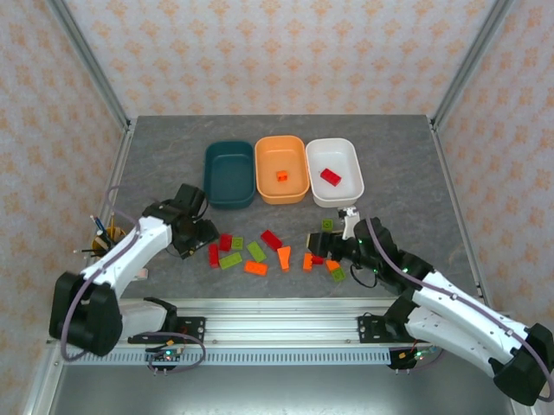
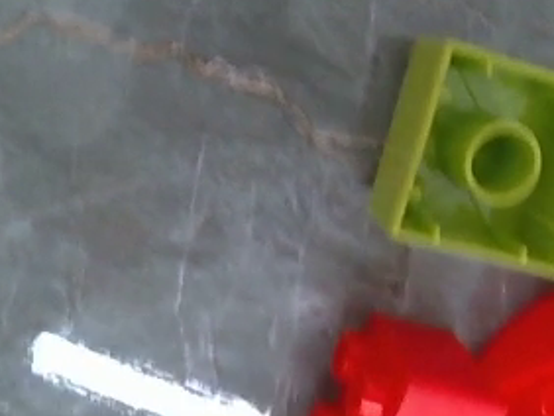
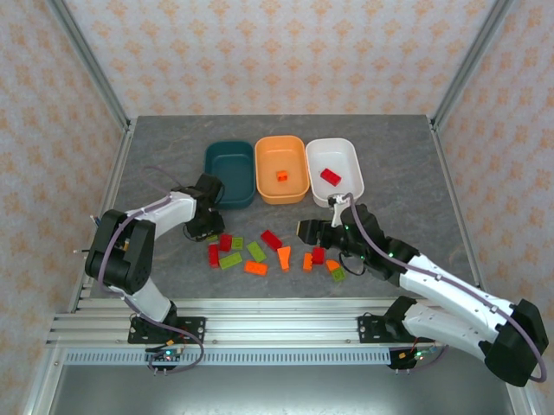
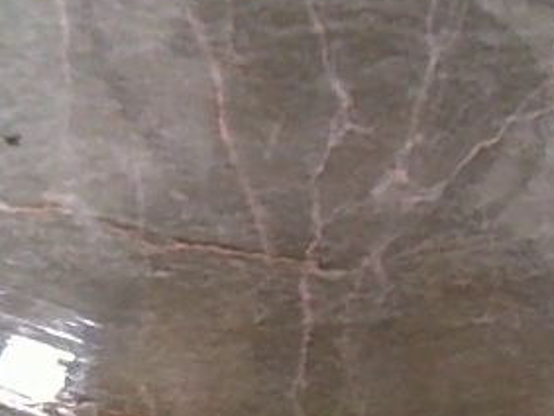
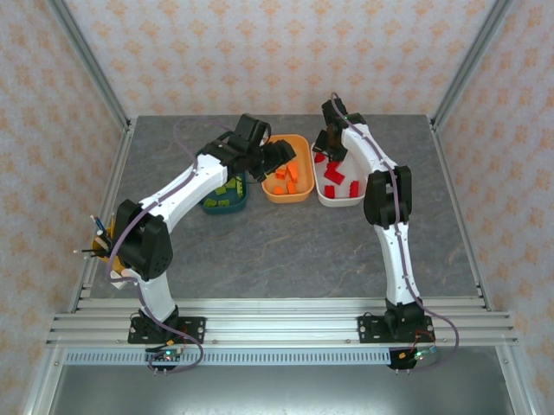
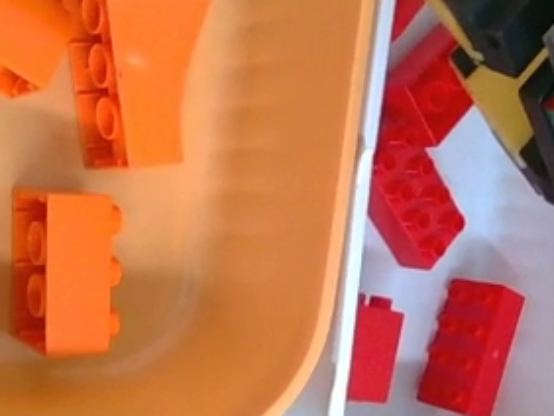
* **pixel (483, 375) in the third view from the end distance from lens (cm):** 9
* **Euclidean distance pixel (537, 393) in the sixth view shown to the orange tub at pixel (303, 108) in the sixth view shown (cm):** 18
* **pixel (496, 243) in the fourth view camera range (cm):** 8
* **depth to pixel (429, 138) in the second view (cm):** 13
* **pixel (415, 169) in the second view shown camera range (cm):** 12
